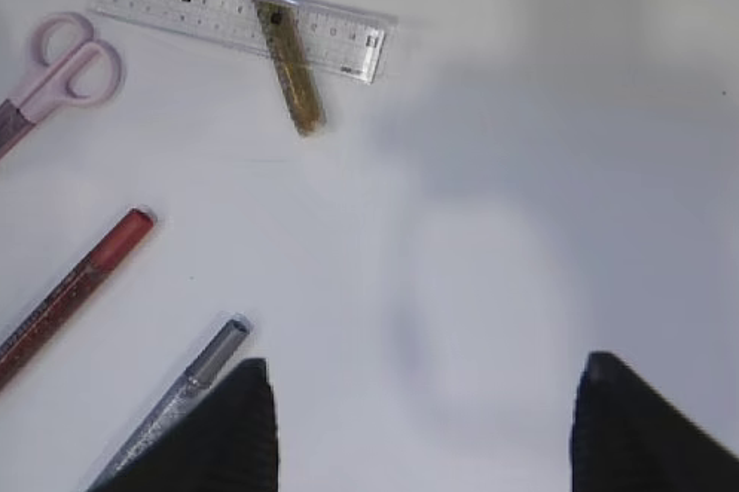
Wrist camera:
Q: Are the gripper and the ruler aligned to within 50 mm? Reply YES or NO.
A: NO
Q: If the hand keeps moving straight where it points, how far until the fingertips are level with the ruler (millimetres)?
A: Still 275 mm.
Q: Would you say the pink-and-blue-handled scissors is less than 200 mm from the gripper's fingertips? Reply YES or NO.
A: NO
